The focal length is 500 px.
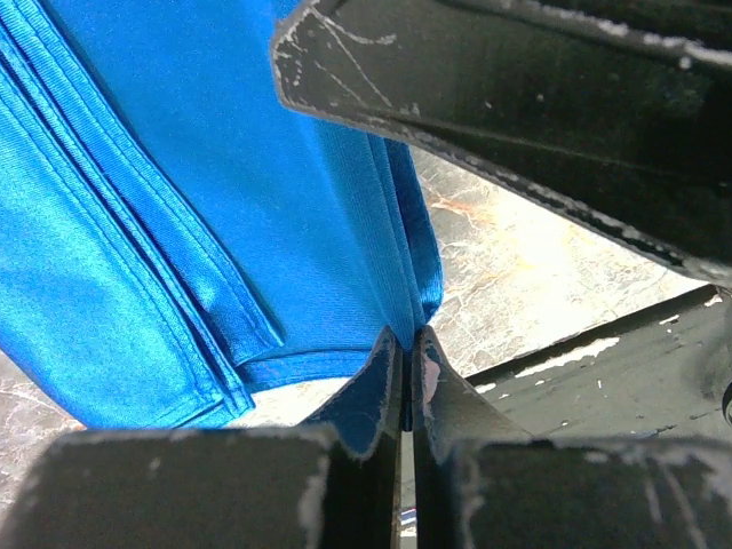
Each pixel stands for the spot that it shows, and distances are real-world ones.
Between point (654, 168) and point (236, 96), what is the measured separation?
12.4 centimetres

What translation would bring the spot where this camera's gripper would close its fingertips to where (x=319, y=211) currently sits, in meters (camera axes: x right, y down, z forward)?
(-0.028, -0.040, 0.015)

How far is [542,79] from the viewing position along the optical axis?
0.07m

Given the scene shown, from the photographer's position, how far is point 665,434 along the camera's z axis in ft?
0.74

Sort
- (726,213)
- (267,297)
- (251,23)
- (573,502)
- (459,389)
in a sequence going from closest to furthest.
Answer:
(573,502) → (726,213) → (459,389) → (251,23) → (267,297)

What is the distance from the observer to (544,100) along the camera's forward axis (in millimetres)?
67

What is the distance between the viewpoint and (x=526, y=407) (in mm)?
218

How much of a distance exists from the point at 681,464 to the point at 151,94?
0.17m

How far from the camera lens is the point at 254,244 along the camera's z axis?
0.18 m

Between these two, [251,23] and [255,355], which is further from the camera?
[255,355]

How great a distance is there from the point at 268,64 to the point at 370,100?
0.261 ft

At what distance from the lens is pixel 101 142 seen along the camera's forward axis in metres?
0.16

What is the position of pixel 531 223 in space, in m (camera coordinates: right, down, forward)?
(0.061, -0.019, 0.178)

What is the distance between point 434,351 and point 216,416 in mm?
117

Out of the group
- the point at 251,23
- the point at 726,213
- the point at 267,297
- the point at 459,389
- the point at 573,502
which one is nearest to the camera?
the point at 573,502

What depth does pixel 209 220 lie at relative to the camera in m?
0.17

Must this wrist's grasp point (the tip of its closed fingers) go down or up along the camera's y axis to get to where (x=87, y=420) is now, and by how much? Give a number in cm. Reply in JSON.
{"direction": "down", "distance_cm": 3.6}

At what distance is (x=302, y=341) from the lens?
191mm

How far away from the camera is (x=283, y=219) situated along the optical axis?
169mm

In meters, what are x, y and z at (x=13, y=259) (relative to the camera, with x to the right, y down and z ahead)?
(-0.116, -0.005, 0.174)

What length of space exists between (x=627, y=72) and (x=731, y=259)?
0.088 ft

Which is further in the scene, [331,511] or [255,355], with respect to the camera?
[255,355]

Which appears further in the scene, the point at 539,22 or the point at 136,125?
the point at 136,125

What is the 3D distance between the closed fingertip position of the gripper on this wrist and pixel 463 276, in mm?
50

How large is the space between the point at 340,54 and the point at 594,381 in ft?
0.62

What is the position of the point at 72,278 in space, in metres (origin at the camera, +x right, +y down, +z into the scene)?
(-0.099, 0.001, 0.178)

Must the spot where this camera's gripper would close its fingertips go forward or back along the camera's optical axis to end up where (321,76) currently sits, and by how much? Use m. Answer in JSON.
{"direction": "back", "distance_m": 0.067}
